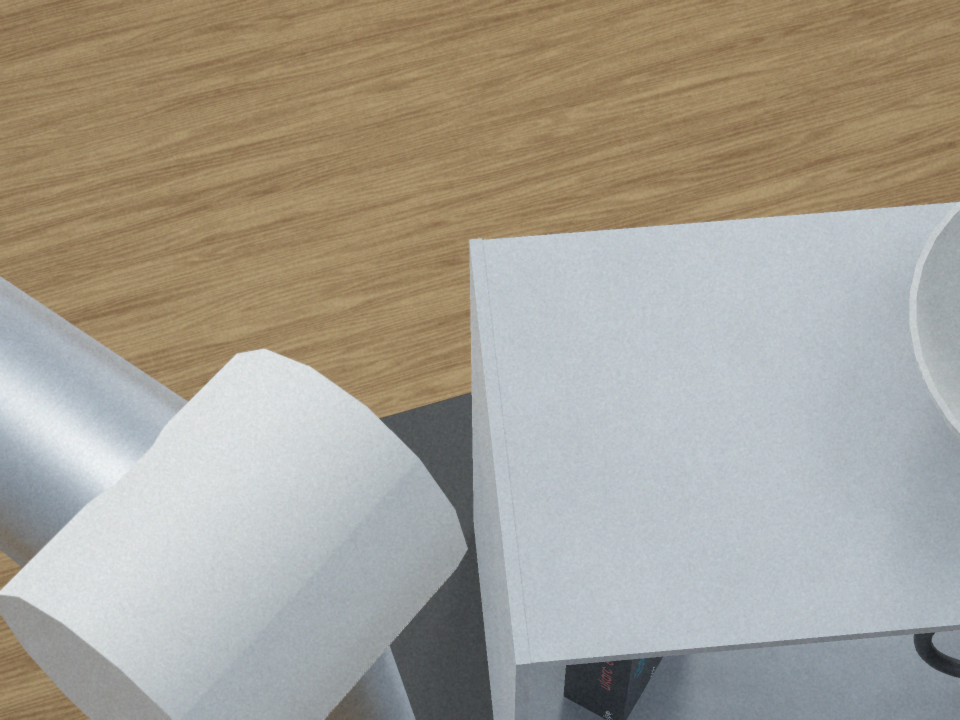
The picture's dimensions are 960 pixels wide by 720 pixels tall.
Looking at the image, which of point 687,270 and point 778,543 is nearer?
point 778,543

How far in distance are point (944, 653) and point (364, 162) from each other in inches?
50.48

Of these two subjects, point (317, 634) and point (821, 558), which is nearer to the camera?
point (317, 634)

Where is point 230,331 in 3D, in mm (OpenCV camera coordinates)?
(-272, -31, 2176)

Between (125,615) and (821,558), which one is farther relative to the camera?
(821,558)

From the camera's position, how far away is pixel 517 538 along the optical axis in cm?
85.6

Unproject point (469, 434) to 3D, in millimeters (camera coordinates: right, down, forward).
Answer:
(-6, 46, 1223)

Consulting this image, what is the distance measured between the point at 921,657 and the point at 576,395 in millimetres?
325

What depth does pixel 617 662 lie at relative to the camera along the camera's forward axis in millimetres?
1047

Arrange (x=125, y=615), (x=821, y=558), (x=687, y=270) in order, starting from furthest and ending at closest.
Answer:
1. (x=687, y=270)
2. (x=821, y=558)
3. (x=125, y=615)

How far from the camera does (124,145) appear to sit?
7.572 feet

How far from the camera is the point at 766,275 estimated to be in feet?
3.038

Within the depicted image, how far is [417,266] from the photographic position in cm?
221.9

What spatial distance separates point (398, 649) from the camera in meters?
1.150

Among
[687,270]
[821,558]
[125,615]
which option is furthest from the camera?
[687,270]

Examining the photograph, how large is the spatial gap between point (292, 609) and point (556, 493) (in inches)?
11.35

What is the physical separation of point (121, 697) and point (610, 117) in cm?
178.7

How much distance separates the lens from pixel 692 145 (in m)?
2.304

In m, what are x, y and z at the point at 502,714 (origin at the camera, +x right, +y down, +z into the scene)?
(0.011, 0.178, 1.002)

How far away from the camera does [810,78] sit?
2355 mm

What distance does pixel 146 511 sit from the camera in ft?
1.970

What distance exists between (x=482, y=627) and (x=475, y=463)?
0.121 meters

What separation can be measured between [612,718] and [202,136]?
1.345 metres
